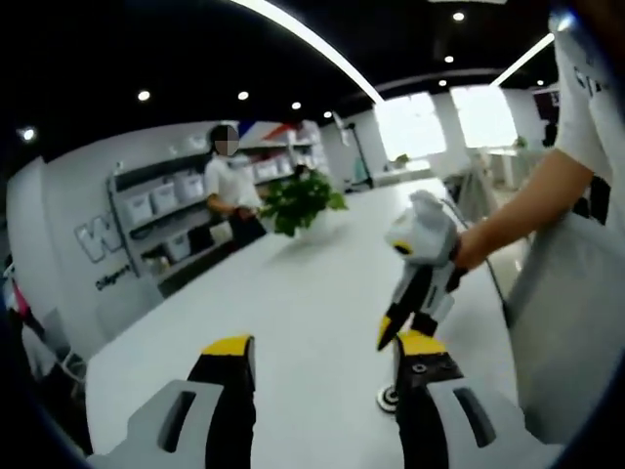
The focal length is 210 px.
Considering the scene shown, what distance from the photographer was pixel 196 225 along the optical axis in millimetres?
2423

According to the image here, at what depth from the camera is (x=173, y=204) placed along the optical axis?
1.710 metres

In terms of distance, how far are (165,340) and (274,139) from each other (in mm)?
3631

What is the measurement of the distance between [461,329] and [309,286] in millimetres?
396

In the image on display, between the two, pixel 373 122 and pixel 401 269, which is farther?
pixel 373 122

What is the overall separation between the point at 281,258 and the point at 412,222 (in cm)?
69.6

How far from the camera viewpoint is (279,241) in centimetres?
111.3

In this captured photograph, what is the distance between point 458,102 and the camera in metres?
3.232

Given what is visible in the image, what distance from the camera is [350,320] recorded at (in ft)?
1.234

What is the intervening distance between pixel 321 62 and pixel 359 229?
11.358 ft

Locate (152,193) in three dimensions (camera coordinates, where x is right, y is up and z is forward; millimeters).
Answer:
(-1589, 443, 1484)

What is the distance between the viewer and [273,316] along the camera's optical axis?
1.529 feet

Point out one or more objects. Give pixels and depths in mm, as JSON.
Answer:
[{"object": "person", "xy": [229, 187], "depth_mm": 1471}, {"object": "wheel", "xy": [388, 397], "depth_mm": 184}, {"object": "potted plant", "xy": [304, 200], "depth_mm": 786}]

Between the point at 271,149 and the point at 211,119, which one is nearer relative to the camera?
the point at 211,119

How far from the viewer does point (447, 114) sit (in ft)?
11.542

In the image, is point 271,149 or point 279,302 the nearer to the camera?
point 279,302

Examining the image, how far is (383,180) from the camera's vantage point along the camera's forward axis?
10.237 feet

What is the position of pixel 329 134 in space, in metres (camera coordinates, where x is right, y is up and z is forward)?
(0.271, 2.709, 4.835)
